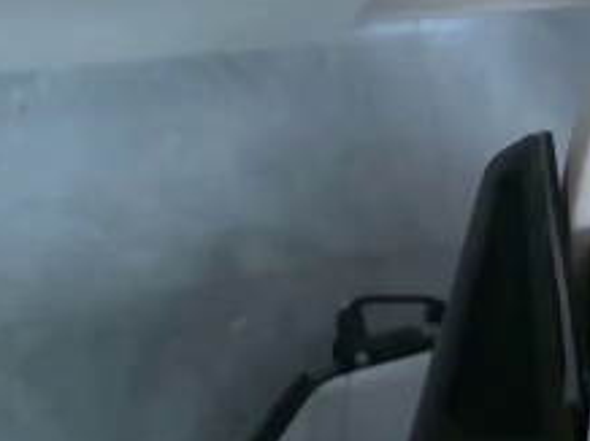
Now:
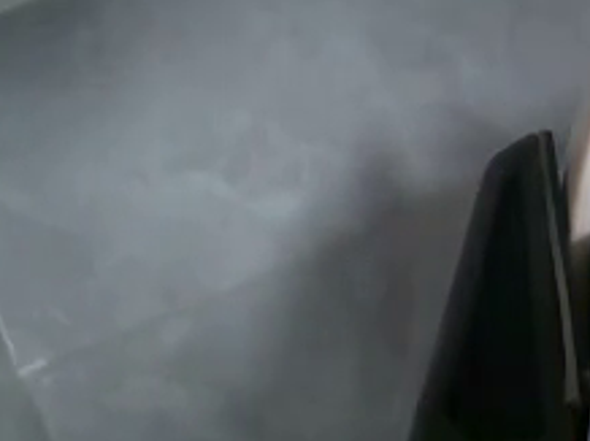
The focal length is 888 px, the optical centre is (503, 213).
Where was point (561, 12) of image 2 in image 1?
[380, 162]
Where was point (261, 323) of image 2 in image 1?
[101, 345]
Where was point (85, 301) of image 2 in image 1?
out of view
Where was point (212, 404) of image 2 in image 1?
[45, 403]
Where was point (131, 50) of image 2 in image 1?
[51, 116]
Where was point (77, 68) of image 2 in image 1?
[3, 121]
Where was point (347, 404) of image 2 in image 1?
[155, 421]
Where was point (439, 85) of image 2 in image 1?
[282, 194]
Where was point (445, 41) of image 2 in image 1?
[292, 164]
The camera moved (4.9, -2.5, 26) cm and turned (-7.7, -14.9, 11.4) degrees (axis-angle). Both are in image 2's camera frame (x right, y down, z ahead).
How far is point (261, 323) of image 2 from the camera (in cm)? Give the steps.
In image 1: (101, 345)
Lens distortion: small
With the camera's turn undone = (101, 345) rotated by (7.7, 14.9, -11.4) degrees = (377, 268)
Parallax in x = 377 - 261 = 116 px
Pixels from centre = 377 - 503 = -126 px
Depth = (focal length * move right - pixels from centre * move ahead) / parallax = (888 * 4.9 - (-126) * 26) / 116 = (4351.2 - (-3276)) / 116 = 7627.2 / 116 = 65.8 cm
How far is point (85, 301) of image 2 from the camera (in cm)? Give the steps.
In image 1: out of view, so can't triangulate
Depth: about 65.0 cm
